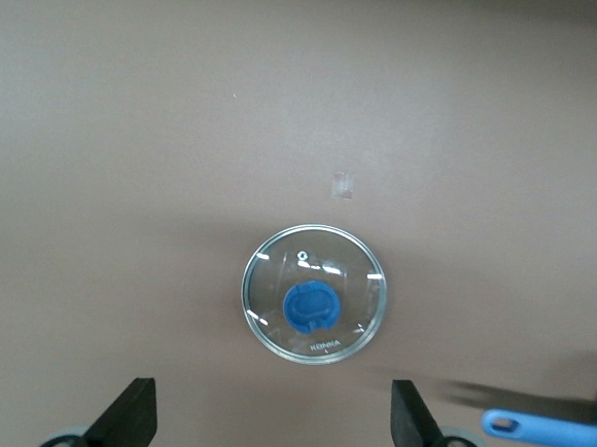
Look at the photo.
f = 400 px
Operator: In terms of distance from the camera, does pixel (27, 103) exceed the pot seen at (543, 429)?
Robot: Yes
Operator: Which lies at a shorter distance from the camera: pixel (559, 445) or pixel (548, 213)? Tell me briefly.
Robot: Pixel (559, 445), it seems.
Operator: How far do you reckon pixel (62, 13) is from the pot seen at (543, 429), in millimetres? Tell me briefly.
Robot: Close to 675 millimetres.
